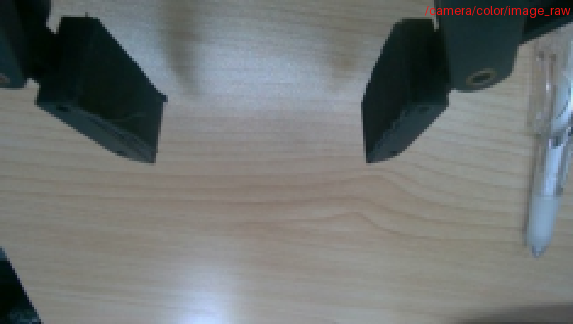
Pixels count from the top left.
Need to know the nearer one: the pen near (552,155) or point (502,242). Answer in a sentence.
Looking at the pen near (552,155) and point (502,242), the camera sits closer to the pen near (552,155).
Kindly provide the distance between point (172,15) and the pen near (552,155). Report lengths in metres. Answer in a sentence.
Measured point to point, point (172,15) and the pen near (552,155) are 0.171 m apart.
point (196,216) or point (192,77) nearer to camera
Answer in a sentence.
Between point (192,77) and point (196,216), the nearer to the camera turns out to be point (192,77).
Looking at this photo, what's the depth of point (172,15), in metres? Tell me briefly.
The depth of point (172,15) is 0.106 m.
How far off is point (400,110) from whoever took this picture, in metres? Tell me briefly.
The z-distance from the camera to point (400,110) is 0.067 m.
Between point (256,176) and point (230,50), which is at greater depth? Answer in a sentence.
As for point (256,176) and point (230,50), the farther away is point (256,176).
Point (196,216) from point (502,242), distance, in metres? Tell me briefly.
Point (196,216) and point (502,242) sit about 0.178 m from each other.
